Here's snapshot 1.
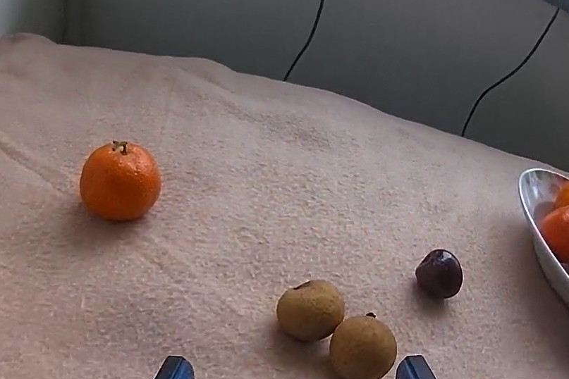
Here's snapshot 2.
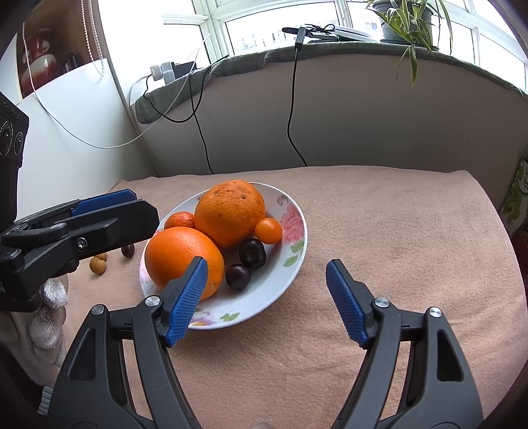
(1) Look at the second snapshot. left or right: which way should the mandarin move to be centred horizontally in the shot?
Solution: right
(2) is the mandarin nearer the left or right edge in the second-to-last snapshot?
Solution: left
